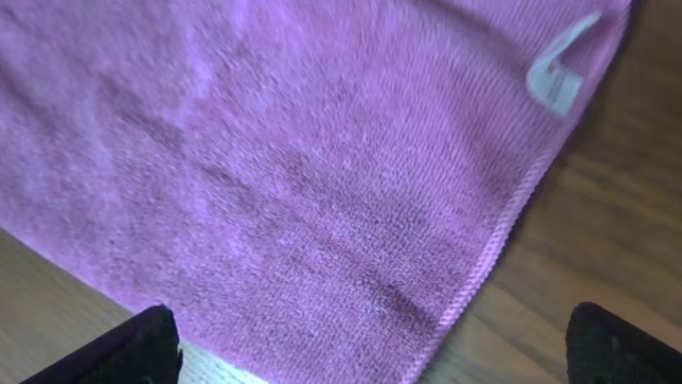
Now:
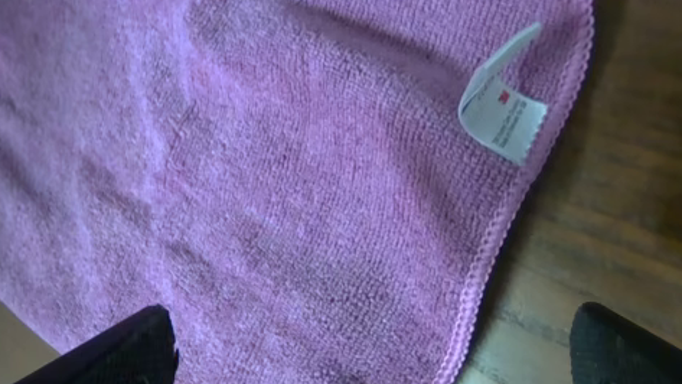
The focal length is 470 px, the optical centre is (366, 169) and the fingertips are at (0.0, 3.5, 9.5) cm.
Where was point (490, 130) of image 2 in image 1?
[544, 90]
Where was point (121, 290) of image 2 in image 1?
[145, 209]
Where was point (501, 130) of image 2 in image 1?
[550, 91]
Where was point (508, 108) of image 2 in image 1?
[554, 77]
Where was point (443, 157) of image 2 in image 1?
[504, 106]
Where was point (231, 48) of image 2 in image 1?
out of view
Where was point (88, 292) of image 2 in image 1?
[103, 209]
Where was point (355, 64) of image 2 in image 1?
[432, 24]
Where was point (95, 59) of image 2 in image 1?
out of view
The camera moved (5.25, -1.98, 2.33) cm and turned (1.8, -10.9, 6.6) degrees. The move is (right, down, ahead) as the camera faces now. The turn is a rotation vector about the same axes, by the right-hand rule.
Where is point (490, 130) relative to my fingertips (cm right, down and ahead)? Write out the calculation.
Match in image 1: (544, 90)
Lens distortion: small
Without the rotation = (544, 90) rotated by (-1.8, 10.9, -6.6) degrees = (643, 71)
Disparity in x = 643 - 490 = 153 px
Pixels from centre = 643 - 366 = 277 px
Depth = (focal length * move right - pixels from centre * move ahead) / disparity = (470 * 5.25 - 277 * 2.33) / 153 = (2467.5 - 645.41) / 153 = 1822.09 / 153 = 11.9 cm
Right of the camera = (x - centre x) * depth / focal length = (490 - 366) * 11.9 / 470 = 3.1 cm
Down from the camera = (y - centre y) * depth / focal length = (130 - 169) * 11.9 / 470 = -1.0 cm
From the fingertips = (right, down, depth) - fingertips = (3.1, -1.0, 11.9) - (0.0, 3.5, 9.5) = (3.1, -4.5, 2.4) cm
Between the fingers? no
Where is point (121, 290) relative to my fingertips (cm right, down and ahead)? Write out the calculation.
Match in image 1: (145, 209)
Lens distortion: small
Without the rotation = (145, 209) rotated by (-1.8, 10.9, -6.6) degrees = (252, 239)
Disparity in x = 252 - 121 = 131 px
Pixels from centre = 252 - 366 = -114 px
Depth = (focal length * move right - pixels from centre * move ahead) / disparity = (470 * 5.25 - (-114) * 2.33) / 131 = (2467.5 - (-265.62)) / 131 = 2733.12 / 131 = 20.9 cm
Right of the camera ~ -11.0 cm
Down from the camera ~ 5.5 cm
From the fingertips = (right, down, depth) - fingertips = (-11.0, 5.5, 20.9) - (0.0, 3.5, 9.5) = (-11.0, 2.0, 11.4) cm
Between the fingers? no
